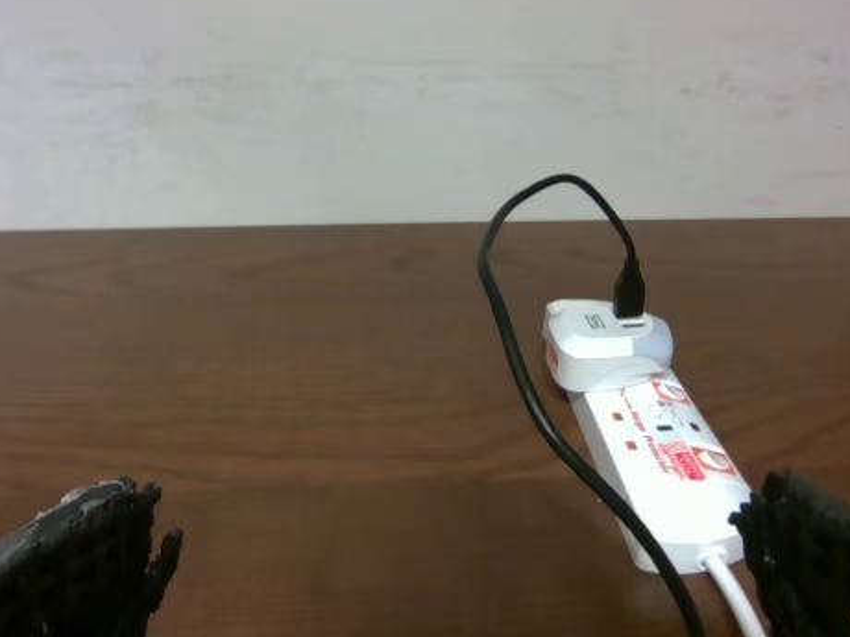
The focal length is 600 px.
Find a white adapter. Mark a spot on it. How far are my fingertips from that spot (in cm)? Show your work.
Where the fingertips would meet: pixel (436, 536), depth ~ 9.5 cm
White adapter: pixel (662, 460), depth ~ 29.7 cm
Forward = object depth - fingertip depth = 29.7 - 9.5 = 20.2 cm
Right of the fingertips ~ 11.2 cm
Down from the fingertips ~ 3.7 cm
Distance = sqrt(forward**2 + right**2 + down**2) = sqrt(20.2**2 + 11.2**2 + 3.7**2) = 23.4 cm
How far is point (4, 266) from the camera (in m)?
0.54
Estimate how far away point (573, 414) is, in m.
0.36
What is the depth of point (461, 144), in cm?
57.9
